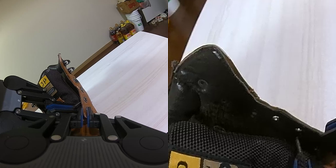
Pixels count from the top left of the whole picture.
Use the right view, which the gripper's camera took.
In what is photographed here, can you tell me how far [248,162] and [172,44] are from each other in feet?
5.802

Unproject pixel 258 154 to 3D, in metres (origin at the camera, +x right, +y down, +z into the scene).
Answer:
(0.003, 0.047, 0.143)

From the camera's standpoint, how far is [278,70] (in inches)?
12.74

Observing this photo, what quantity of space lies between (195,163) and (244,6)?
0.375 metres

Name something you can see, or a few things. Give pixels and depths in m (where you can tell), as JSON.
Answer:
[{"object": "white table", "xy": [299, 39], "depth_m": 0.339}, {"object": "black mesh tongue", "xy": [228, 142]}]

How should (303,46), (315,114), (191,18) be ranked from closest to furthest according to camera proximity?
(315,114) → (303,46) → (191,18)

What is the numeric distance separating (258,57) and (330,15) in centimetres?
13.8

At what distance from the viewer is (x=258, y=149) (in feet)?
0.475

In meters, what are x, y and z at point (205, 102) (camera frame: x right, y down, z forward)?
(-0.031, 0.012, 0.147)

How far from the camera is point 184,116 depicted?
5.80 inches

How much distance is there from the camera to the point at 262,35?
0.374 metres

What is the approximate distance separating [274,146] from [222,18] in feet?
1.159

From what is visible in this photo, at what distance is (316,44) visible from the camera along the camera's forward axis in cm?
32.3

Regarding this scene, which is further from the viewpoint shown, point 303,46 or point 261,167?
point 303,46

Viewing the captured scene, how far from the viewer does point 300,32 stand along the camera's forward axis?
1.135ft

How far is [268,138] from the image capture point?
155 millimetres

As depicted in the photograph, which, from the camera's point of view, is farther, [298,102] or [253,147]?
[298,102]

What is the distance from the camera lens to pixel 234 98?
14.4 centimetres
